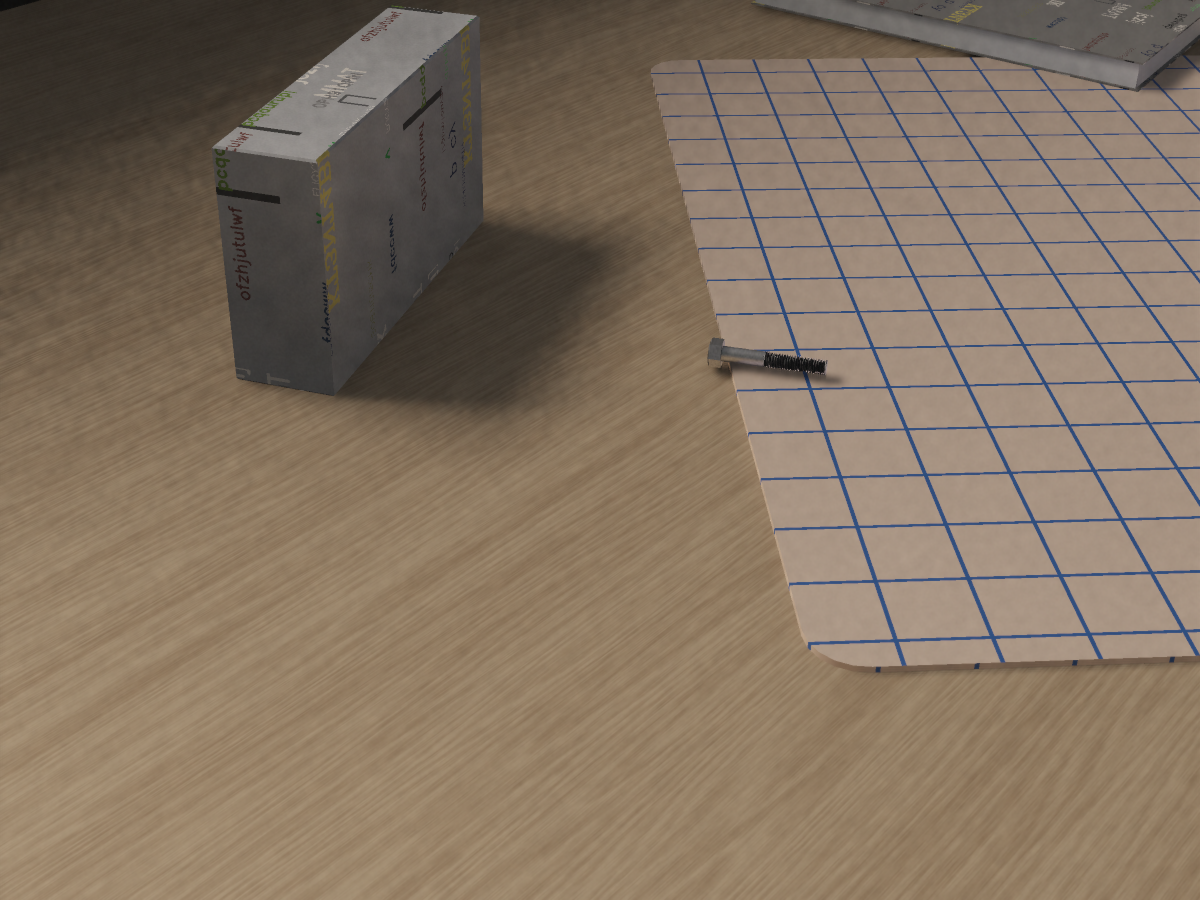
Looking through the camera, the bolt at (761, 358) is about 25.4 in away.
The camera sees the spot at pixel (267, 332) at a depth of 24.6 in.
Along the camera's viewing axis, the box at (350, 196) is 24.2 in out.
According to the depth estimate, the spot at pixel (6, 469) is 23.2 in from the camera.
